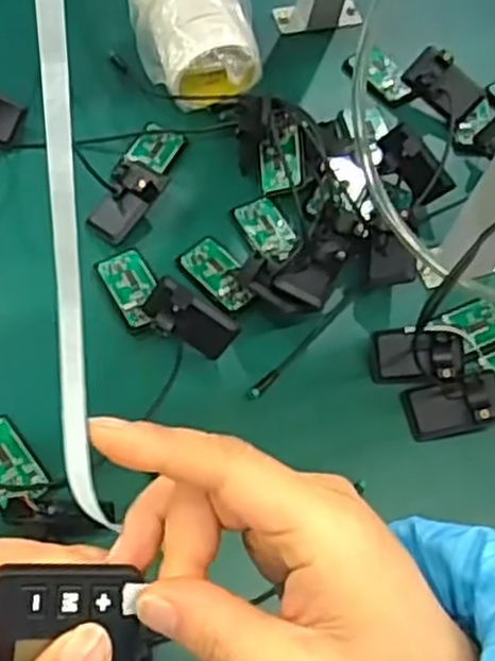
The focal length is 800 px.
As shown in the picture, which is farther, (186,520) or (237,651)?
(186,520)

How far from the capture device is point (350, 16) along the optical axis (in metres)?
0.963

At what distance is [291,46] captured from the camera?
0.907 m

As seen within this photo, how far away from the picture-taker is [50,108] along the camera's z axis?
311 millimetres

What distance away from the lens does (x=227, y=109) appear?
0.839 m

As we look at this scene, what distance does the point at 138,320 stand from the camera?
27.93 inches

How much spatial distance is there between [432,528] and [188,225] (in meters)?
0.520

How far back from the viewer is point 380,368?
2.361ft

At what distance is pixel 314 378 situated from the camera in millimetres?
716

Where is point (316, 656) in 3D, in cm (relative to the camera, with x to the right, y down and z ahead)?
(2.0, 9.5, 23.5)

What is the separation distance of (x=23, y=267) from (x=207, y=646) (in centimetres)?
53.2

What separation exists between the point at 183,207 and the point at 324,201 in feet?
0.449

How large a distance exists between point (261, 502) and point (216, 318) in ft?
1.462

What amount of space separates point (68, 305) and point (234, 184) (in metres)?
0.457

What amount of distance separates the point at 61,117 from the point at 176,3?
51.5cm

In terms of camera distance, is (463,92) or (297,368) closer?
(297,368)

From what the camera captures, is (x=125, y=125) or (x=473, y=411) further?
(x=125, y=125)

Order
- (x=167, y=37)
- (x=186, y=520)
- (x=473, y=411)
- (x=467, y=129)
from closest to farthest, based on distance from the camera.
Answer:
(x=186, y=520)
(x=473, y=411)
(x=167, y=37)
(x=467, y=129)

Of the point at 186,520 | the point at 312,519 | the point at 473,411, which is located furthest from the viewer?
the point at 473,411

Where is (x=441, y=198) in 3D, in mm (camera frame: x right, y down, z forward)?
(197, -135, 831)

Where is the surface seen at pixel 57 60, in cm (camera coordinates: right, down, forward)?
(-7.2, -10.3, 30.0)

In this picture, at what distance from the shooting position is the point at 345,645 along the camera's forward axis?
9.23 inches

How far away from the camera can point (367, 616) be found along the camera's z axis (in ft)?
0.771
